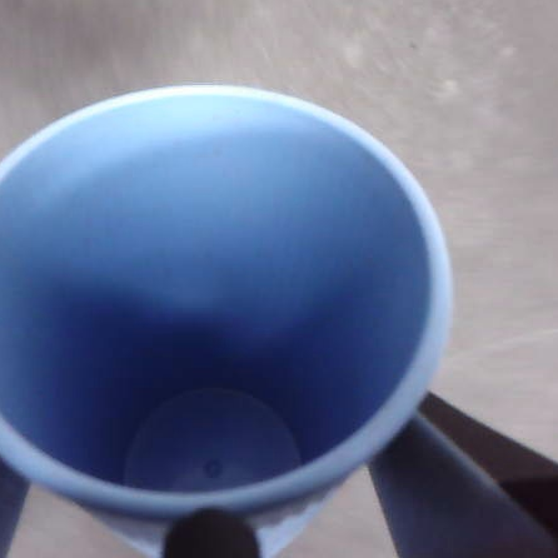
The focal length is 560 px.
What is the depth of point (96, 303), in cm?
12.3
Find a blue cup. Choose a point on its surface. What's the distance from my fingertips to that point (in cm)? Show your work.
Where the fingertips would meet: pixel (202, 364), depth ≈ 13.4 cm
Blue cup: pixel (194, 307), depth ≈ 14.2 cm
Forward = object depth - fingertip depth = 14.2 - 13.4 = 0.8 cm
Right of the fingertips ≈ -0.2 cm
Down from the fingertips ≈ -1.3 cm
Distance = sqrt(forward^2 + right^2 + down^2) = sqrt(0.8^2 + (-0.2)^2 + (-1.3)^2) = 1.5 cm
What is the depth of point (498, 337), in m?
0.35
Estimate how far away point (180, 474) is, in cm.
15.1
